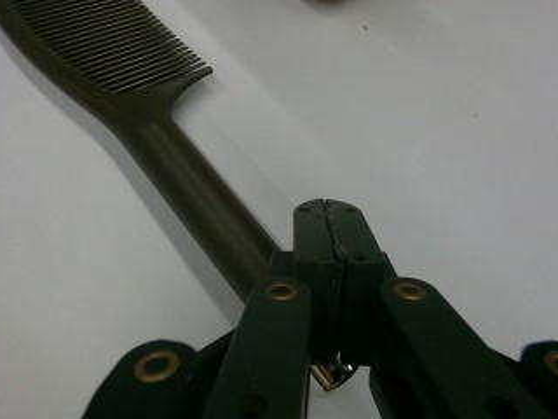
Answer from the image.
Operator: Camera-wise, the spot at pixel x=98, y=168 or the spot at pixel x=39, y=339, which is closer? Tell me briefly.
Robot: It looks like the spot at pixel x=39, y=339 is nearer.
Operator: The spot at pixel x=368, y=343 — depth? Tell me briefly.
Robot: 0.077 m.
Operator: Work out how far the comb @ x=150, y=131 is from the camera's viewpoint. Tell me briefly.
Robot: I'd say 0.132 m.
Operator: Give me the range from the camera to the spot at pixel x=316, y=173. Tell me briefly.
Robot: Roughly 0.143 m.
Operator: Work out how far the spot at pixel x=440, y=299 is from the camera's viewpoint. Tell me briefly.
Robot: It's 0.067 m away.
